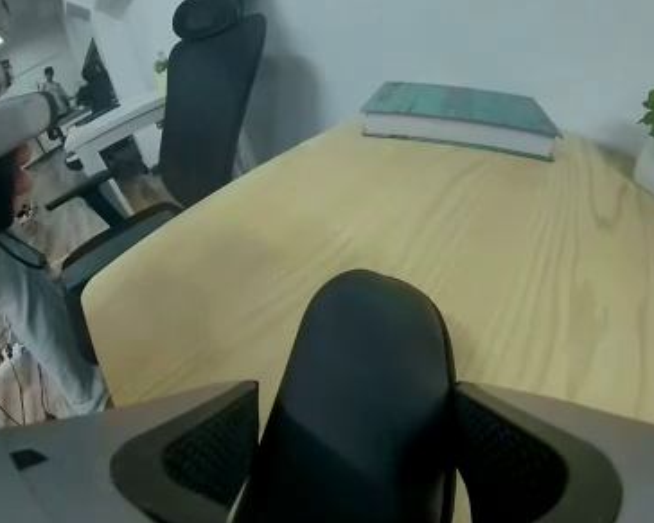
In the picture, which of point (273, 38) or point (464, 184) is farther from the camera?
point (273, 38)

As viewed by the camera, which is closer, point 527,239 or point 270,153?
point 527,239

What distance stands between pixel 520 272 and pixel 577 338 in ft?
0.20

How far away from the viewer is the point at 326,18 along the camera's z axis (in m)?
0.51

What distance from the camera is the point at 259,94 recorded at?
2.795 feet

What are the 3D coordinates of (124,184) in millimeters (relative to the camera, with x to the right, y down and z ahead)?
(-2177, -802, 2524)

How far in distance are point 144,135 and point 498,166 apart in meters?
2.96

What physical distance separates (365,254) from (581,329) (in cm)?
15.9

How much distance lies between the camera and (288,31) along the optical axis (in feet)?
1.97

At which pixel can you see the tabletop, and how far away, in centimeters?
(498, 245), 18.7 centimeters

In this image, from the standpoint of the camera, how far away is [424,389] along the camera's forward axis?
96 mm

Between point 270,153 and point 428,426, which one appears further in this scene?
point 270,153

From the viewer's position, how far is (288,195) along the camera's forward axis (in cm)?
27.8

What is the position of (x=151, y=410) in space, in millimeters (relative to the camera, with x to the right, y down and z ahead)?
(-57, 48, 74)

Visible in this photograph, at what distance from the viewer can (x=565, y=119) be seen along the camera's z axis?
1.049 ft

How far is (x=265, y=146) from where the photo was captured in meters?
1.03

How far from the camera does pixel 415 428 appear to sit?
89 millimetres

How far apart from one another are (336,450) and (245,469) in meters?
0.04
